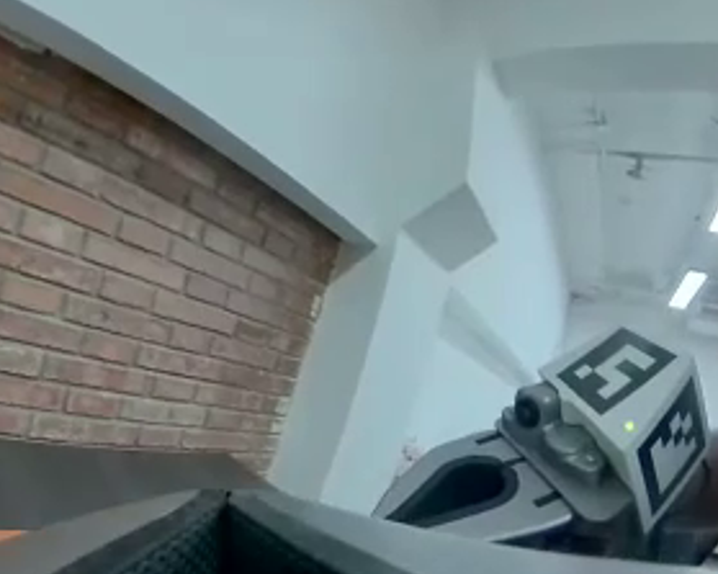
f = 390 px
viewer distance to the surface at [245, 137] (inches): 28.3
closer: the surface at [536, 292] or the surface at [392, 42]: surface at [392, 42]
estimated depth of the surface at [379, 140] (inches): 43.5
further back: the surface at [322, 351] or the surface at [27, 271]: surface at [322, 351]
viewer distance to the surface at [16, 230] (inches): 18.9
